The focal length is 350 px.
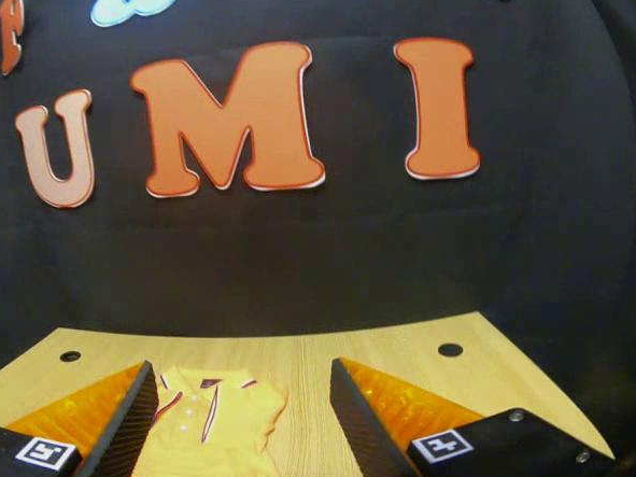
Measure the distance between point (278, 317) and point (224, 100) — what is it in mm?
500

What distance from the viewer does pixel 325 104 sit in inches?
21.94

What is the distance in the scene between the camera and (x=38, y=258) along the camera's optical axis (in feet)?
2.150

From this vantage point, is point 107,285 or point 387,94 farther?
point 107,285

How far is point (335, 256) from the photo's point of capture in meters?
0.662

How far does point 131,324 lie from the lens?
0.717 m

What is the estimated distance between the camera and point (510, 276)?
27.30 inches

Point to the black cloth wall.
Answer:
(242, 251)

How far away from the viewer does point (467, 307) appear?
0.724 m

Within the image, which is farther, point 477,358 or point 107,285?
point 107,285

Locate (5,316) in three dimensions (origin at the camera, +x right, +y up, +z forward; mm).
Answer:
(-815, -267, 627)

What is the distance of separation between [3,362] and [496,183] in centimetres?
132.1

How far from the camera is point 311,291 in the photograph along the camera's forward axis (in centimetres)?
68.9

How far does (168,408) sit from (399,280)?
501 millimetres

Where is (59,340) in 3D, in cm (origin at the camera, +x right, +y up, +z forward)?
(-60.3, -30.3, 63.2)

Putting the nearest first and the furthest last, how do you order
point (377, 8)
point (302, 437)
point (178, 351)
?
point (302, 437)
point (377, 8)
point (178, 351)

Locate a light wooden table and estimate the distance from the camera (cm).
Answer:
(382, 359), 61.2 cm

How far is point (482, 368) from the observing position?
1.720 ft

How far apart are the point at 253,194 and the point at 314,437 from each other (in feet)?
1.540
